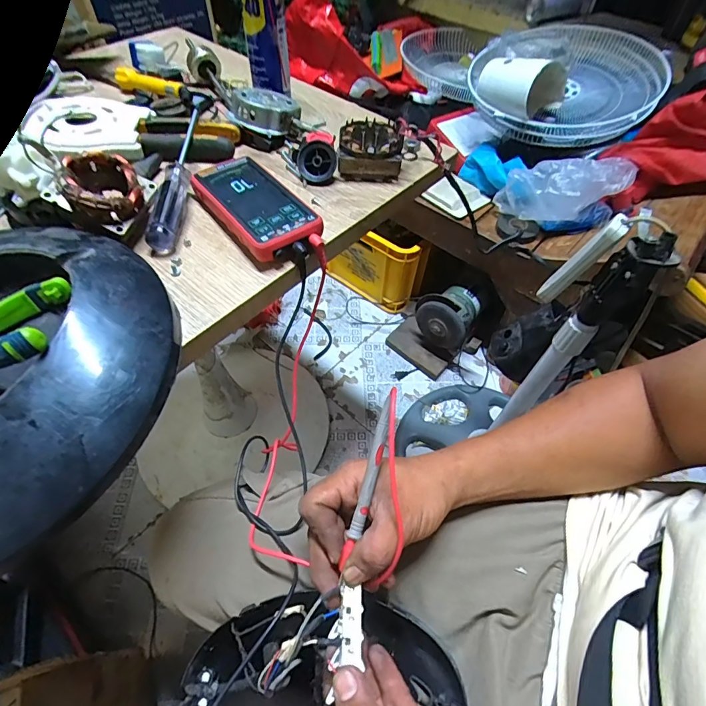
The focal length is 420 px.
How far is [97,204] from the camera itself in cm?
36.2

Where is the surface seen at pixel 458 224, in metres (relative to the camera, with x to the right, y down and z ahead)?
(0.260, -0.317, 1.027)

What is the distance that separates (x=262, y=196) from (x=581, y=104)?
3.059ft

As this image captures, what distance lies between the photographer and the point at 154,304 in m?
0.332

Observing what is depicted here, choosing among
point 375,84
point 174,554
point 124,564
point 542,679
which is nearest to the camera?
point 542,679

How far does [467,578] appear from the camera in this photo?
1.117 feet

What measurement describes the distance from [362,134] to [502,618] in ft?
1.665

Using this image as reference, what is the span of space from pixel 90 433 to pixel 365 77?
1.159m

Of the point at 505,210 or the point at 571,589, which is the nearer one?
the point at 571,589

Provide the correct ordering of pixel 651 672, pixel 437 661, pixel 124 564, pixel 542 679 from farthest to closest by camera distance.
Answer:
pixel 124 564 > pixel 437 661 > pixel 542 679 > pixel 651 672

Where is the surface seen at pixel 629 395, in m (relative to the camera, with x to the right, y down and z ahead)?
(0.243, 0.037, 0.368)

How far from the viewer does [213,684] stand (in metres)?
0.333

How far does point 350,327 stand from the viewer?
1.309m

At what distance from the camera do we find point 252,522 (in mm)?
399

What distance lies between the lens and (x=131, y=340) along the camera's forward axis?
0.308 m

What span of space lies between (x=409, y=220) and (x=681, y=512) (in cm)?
90.4

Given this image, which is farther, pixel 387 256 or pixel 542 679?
pixel 387 256

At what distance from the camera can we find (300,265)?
39.8 centimetres

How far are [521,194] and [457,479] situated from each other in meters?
0.782

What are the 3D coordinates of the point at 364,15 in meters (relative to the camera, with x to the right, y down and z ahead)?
(0.037, -1.060, 1.311)

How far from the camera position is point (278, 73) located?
0.538 meters

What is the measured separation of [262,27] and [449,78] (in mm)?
924

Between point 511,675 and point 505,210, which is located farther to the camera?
point 505,210
